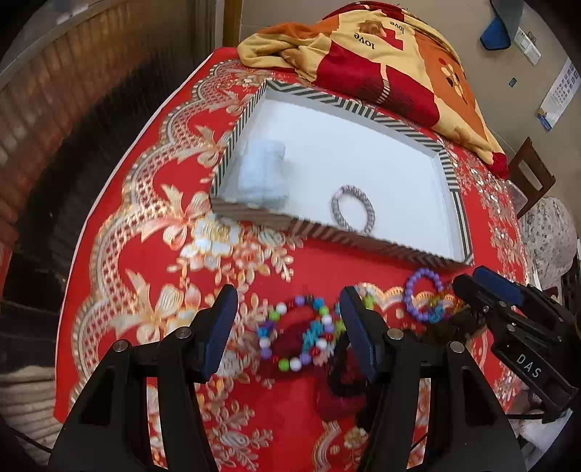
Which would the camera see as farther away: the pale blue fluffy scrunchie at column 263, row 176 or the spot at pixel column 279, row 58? spot at pixel column 279, row 58
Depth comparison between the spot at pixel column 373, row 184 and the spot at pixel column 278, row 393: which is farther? spot at pixel column 373, row 184
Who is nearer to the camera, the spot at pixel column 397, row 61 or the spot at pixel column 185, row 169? spot at pixel column 185, row 169
